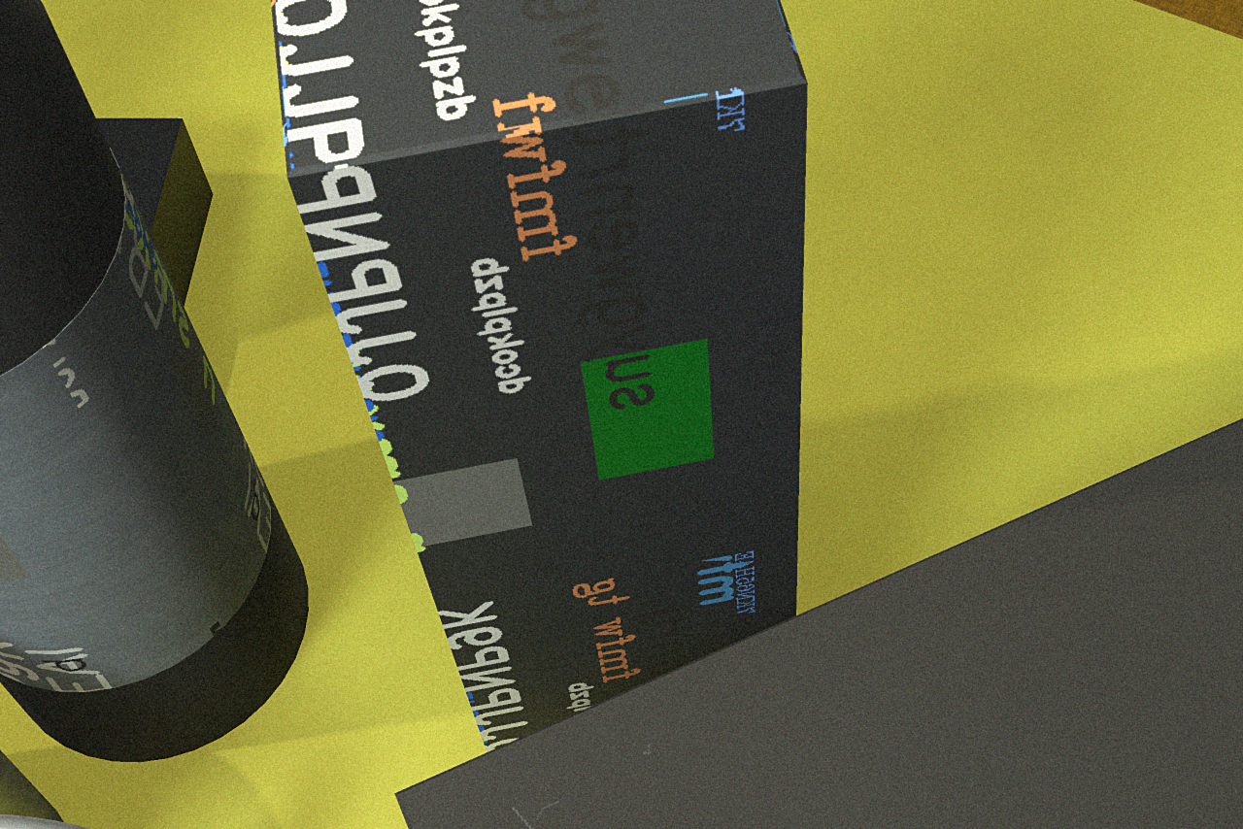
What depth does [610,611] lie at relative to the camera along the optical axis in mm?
365

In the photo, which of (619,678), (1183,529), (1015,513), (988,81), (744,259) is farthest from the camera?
(988,81)

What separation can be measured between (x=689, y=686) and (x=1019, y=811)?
0.213 ft

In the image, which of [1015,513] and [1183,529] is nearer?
[1183,529]

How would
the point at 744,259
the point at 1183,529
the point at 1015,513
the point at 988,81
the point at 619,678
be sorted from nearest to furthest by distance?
the point at 744,259, the point at 1183,529, the point at 619,678, the point at 1015,513, the point at 988,81

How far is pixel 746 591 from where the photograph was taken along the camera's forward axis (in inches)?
14.52

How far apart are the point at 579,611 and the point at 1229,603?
0.422ft

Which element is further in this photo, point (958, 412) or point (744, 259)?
point (958, 412)

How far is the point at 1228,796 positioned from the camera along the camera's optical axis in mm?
318

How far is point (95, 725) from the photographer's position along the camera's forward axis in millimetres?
402

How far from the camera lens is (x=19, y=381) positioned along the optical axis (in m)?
0.301

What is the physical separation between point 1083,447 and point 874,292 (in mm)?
72

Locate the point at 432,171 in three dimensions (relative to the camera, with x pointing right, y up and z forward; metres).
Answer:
(-0.027, 0.034, 0.248)

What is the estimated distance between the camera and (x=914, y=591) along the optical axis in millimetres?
345

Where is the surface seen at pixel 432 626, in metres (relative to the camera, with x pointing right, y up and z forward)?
(-0.047, -0.052, 0.434)

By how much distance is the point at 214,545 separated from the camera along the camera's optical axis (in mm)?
375

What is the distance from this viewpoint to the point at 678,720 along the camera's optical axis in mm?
334

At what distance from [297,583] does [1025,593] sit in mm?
180

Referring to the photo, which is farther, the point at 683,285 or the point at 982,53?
the point at 982,53

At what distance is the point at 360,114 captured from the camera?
0.249 metres

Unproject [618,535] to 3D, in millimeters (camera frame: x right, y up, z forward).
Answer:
(-1, -23, 340)

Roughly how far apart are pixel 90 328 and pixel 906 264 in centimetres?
24.8

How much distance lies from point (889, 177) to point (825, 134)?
0.96 inches
